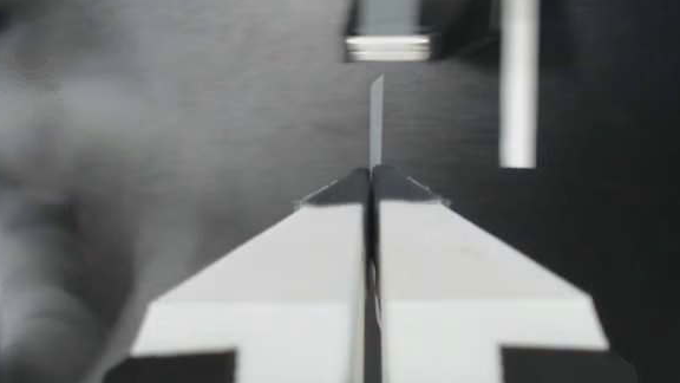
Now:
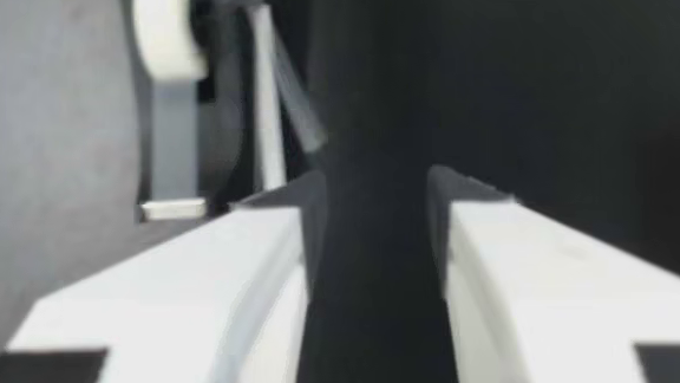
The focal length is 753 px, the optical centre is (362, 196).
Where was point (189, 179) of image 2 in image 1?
[408, 9]
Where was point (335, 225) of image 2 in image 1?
[592, 78]
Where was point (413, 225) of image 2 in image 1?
out of view
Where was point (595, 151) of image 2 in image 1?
out of view
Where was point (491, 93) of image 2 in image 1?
out of view
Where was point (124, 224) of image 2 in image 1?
[331, 55]
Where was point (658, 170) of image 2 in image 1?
out of view
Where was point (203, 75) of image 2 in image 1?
out of view
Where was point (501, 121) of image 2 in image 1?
out of view
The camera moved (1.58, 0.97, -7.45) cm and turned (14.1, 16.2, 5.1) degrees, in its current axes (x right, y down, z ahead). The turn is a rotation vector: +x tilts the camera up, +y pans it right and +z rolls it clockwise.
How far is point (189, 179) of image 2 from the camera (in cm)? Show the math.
In image 1: (408, 9)
Lens distortion: small
With the camera's turn undone = (408, 9) rotated by (-14.1, -16.2, -5.1) degrees = (185, 203)
Shift in y = 203 - 179 = 24 px
Pixels from centre = 203 - 196 = 7 px
Depth = (focal length · move down - pixels from centre · move ahead) / shift = (753 · 0.97 - 7 · (-7.45)) / 24 = (730.41 - (-52.15)) / 24 = 782.56 / 24 = 32.6 cm
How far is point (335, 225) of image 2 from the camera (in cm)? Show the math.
In image 1: (592, 78)
Lens distortion: small
With the camera's turn undone = (592, 78) rotated by (-14.1, -16.2, -5.1) degrees = (368, 257)
Shift in x = 368 - 335 = 33 px
Pixels from centre = 368 - 362 = 6 px
Depth = (focal length · move right - pixels from centre · move ahead) / shift = (753 · 1.58 - 6 · (-7.45)) / 33 = (1189.74 - (-44.7)) / 33 = 1234.44 / 33 = 37.4 cm
